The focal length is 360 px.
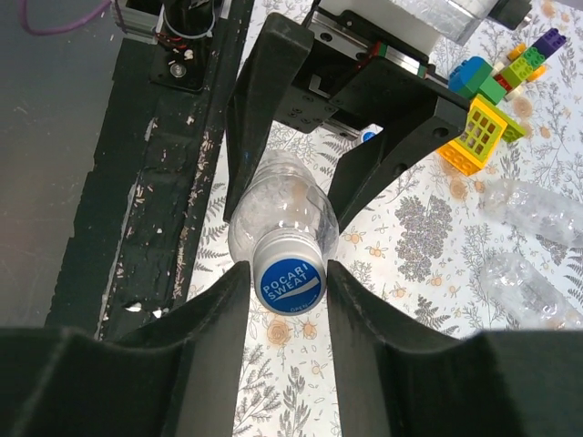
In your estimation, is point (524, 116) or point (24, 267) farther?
point (524, 116)

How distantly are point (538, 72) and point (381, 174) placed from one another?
0.55 m

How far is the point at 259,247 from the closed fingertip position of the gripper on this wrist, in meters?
0.02

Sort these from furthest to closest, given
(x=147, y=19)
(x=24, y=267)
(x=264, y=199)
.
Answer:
(x=147, y=19) > (x=24, y=267) > (x=264, y=199)

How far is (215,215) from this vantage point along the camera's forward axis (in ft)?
1.46

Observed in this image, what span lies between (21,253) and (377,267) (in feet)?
1.39

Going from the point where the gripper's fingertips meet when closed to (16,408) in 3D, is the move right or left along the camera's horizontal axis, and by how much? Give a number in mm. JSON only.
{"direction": "left", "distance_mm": 22}

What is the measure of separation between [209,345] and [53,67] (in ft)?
1.66

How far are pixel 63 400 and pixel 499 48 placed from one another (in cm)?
75.0

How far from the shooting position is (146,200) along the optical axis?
434mm

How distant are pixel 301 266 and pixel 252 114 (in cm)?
8.8

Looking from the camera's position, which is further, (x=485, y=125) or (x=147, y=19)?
(x=485, y=125)

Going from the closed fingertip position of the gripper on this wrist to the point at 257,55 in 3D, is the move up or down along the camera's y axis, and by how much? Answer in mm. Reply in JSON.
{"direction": "up", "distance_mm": 94}

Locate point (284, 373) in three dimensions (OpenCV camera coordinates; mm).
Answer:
(-9, 180, 425)

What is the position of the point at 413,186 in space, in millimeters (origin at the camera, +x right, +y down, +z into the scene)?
(174, -52, 512)

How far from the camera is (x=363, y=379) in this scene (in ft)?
0.24

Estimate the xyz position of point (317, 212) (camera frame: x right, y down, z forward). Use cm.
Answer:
(1.3, -0.5, 18.5)

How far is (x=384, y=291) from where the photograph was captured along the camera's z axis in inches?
18.58

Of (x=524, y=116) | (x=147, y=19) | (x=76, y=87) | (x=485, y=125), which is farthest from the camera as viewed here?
(x=524, y=116)

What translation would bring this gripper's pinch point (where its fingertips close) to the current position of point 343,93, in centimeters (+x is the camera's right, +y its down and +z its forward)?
(3.0, -9.0, 4.6)

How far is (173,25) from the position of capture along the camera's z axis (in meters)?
0.46

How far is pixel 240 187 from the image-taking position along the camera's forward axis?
0.683 ft

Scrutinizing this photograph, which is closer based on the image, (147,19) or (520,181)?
(147,19)

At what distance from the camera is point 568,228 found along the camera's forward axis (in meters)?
0.56

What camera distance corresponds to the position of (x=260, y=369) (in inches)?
16.54

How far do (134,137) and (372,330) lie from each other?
0.44 m

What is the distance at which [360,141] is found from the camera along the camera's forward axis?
508mm
